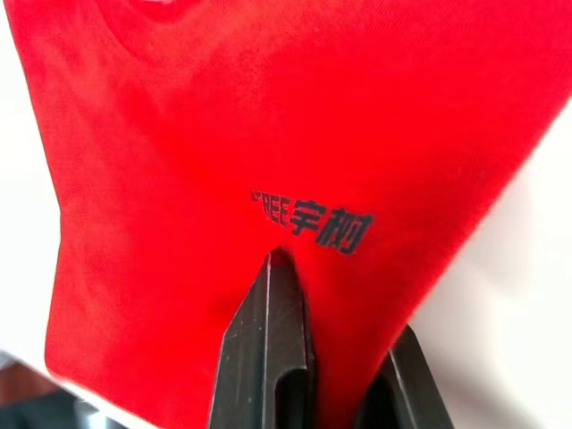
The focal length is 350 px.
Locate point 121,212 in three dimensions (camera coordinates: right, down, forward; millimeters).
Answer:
(-61, 0, 128)

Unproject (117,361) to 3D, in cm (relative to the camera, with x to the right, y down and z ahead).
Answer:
(-6.2, 5.4, 12.7)

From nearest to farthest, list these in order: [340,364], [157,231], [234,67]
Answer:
[340,364] → [234,67] → [157,231]

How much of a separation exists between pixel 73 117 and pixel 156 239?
0.07 metres

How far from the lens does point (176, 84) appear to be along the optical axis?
0.10 metres

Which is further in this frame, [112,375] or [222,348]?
[112,375]

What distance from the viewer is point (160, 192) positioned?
4.59 inches

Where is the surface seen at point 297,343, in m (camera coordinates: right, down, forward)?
(0.002, 0.022, 0.058)

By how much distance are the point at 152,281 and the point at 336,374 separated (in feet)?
0.27

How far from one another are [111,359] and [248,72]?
114 millimetres

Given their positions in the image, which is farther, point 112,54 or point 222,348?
point 112,54

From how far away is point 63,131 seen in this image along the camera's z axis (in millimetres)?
148

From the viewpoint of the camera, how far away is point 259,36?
0.08 m

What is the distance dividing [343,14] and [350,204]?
35mm

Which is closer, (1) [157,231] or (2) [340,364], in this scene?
(2) [340,364]

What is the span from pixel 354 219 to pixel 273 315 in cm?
2.2

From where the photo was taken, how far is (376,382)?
59 mm

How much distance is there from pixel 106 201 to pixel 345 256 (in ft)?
0.35

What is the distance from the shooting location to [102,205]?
13.4cm

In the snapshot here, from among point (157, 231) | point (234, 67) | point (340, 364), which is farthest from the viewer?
point (157, 231)

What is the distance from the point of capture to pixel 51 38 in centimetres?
15.1

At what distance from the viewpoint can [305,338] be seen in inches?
2.34

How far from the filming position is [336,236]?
64 millimetres
